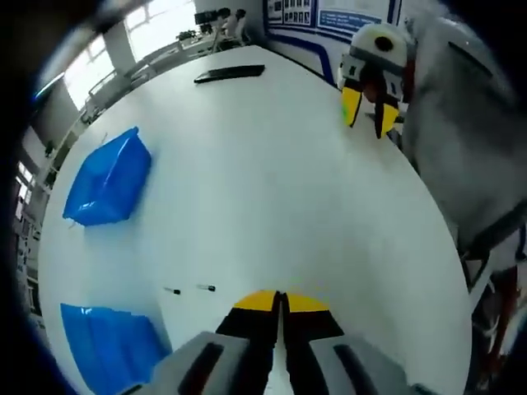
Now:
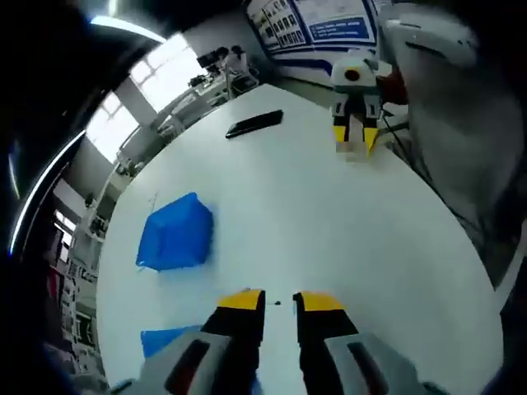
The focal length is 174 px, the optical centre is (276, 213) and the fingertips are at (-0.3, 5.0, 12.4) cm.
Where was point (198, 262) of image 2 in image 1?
[122, 218]
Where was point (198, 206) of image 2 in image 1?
[137, 146]
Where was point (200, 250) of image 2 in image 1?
[128, 202]
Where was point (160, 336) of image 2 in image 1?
[79, 315]
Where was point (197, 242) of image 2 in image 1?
[126, 191]
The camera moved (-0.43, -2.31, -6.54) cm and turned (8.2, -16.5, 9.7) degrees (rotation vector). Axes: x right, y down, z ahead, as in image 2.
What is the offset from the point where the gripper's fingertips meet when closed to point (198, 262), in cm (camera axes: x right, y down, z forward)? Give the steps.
In image 1: (122, 218)
Lens distortion: too large to triangulate
Estimated depth ≈ 25.7 cm
Right of the camera ≈ -12.8 cm
Down from the camera ≈ 8.1 cm
From the fingertips = (right, down, depth) − fingertips = (-12.8, 8.1, 25.7) − (-0.3, 5.0, 12.4) = (-12.5, 3.1, 13.3) cm
Between the fingers? no
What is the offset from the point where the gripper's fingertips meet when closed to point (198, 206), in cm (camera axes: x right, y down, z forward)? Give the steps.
In image 1: (137, 146)
Lens distortion: too large to triangulate
Estimated depth ≈ 28.1 cm
Right of the camera ≈ -13.4 cm
Down from the camera ≈ -1.2 cm
From the fingertips = (right, down, depth) − fingertips = (-13.4, -1.2, 28.1) − (-0.3, 5.0, 12.4) = (-13.1, -6.2, 15.7) cm
Between the fingers? no
